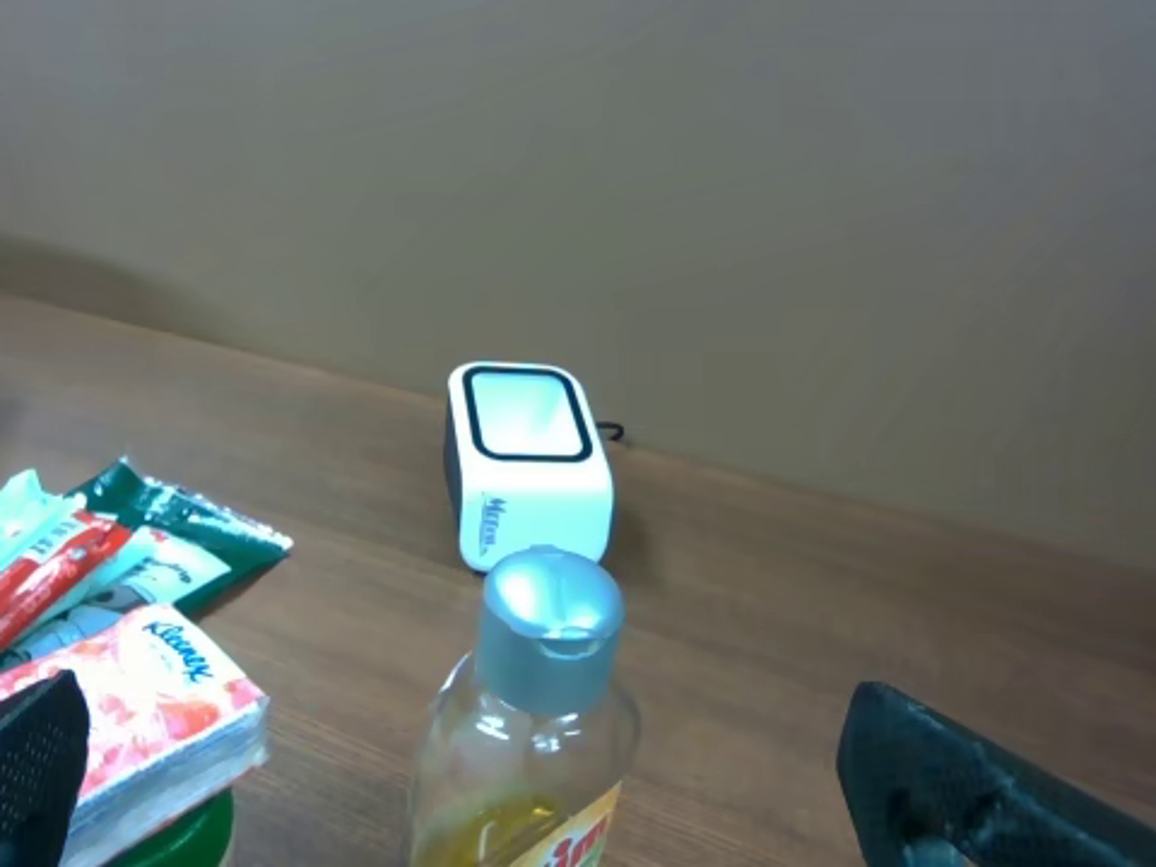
For the silver cap, is its width over 2 in? Answer yes or no.

no

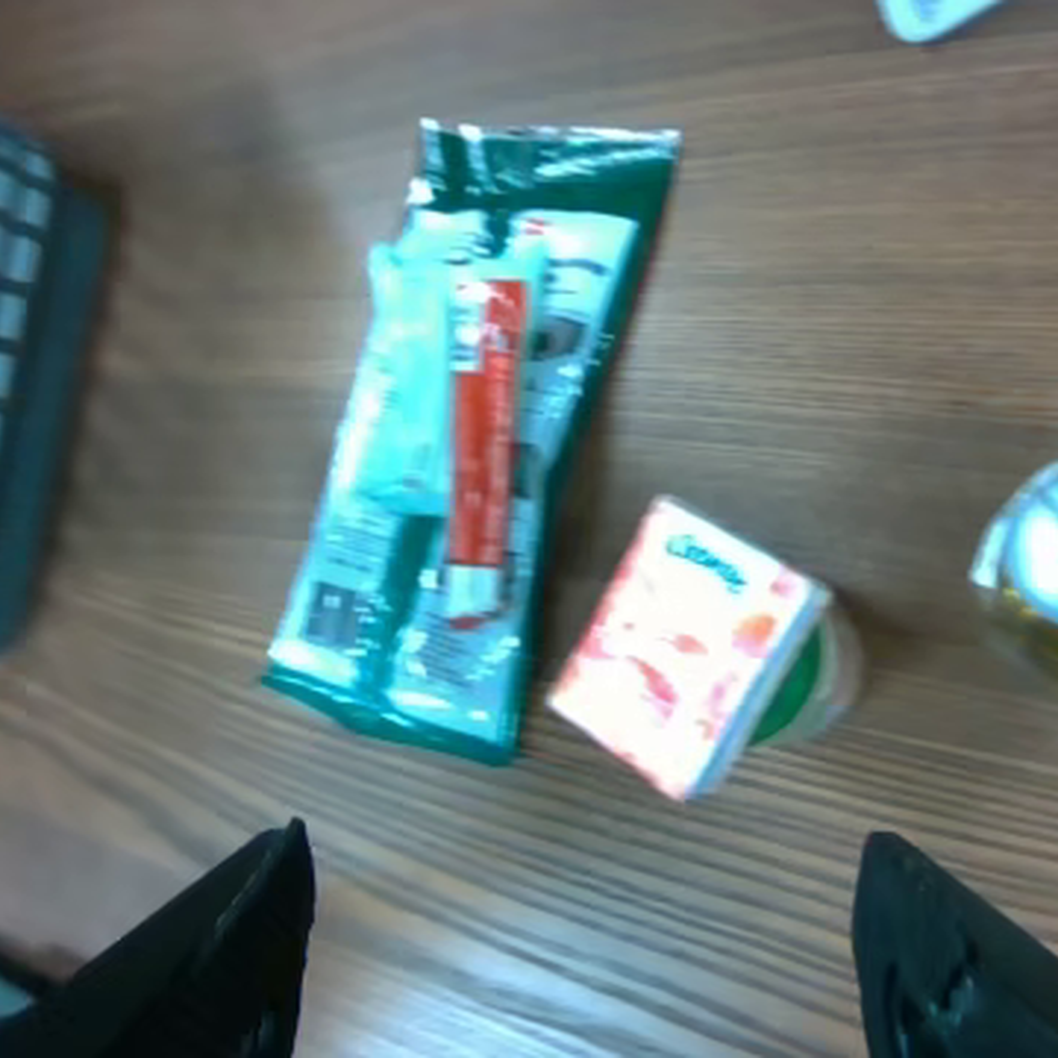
For the small pink printed carton, is its width over 2.8 in? Answer yes or no.

no

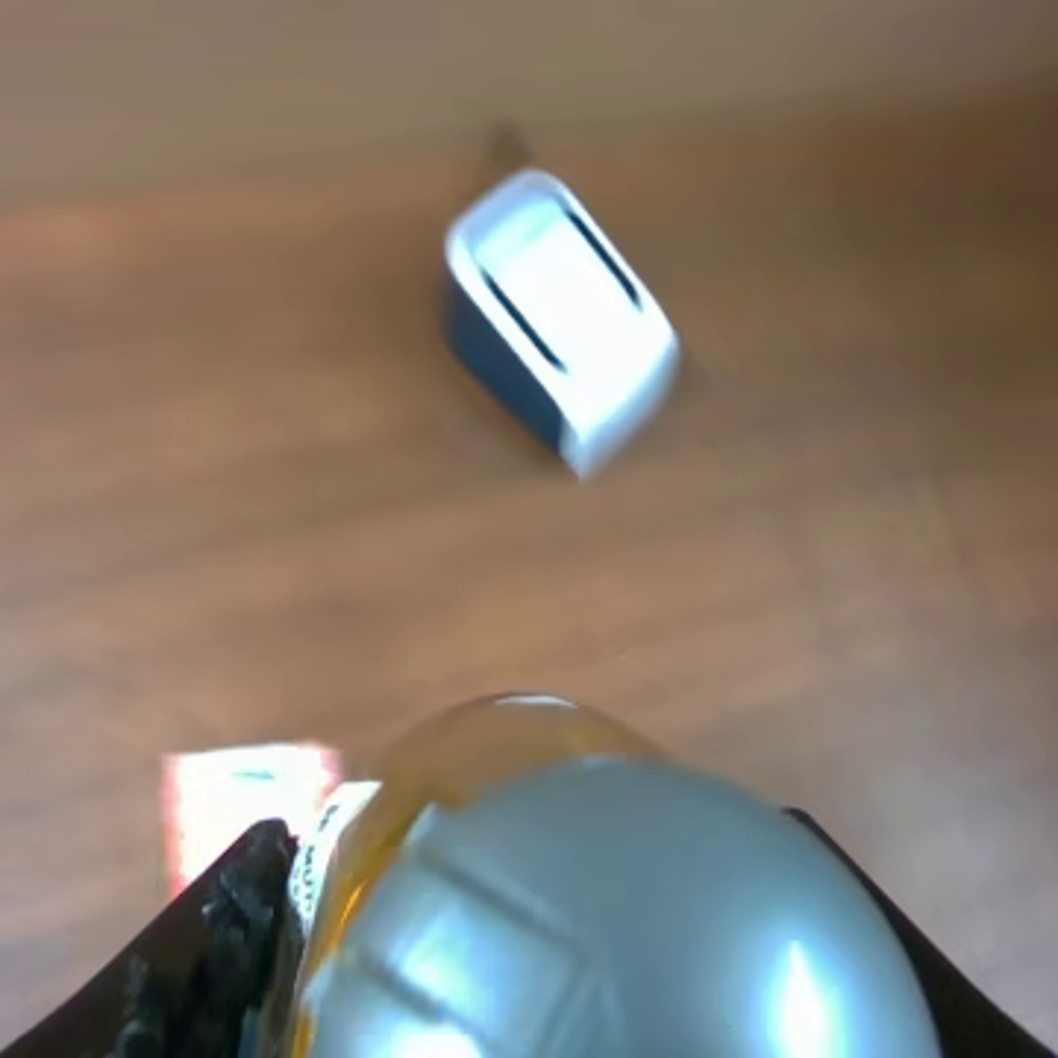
For the white box-shaped barcode scanner, is its width over 2 in? Answer yes or no.

yes

